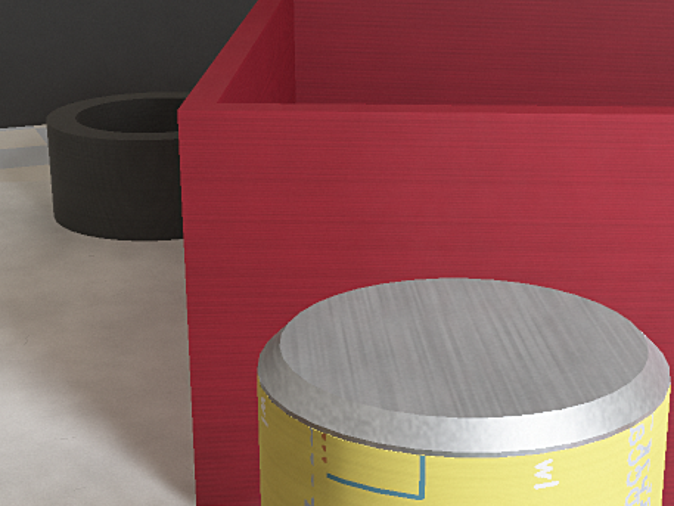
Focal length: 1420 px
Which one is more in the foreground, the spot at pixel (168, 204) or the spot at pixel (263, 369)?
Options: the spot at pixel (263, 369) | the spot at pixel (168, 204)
the spot at pixel (263, 369)

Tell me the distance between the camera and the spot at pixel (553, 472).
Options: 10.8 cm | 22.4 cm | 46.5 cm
22.4 cm

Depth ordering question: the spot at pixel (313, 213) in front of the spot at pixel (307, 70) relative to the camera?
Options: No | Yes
Yes

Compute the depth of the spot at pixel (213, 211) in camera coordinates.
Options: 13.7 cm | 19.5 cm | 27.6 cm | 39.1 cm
39.1 cm

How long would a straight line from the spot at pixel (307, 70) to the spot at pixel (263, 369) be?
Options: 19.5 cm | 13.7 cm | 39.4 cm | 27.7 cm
39.4 cm

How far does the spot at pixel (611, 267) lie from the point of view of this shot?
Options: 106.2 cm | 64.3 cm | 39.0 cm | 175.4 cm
39.0 cm

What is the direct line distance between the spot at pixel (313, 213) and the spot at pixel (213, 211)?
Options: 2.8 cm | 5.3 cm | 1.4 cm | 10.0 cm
2.8 cm

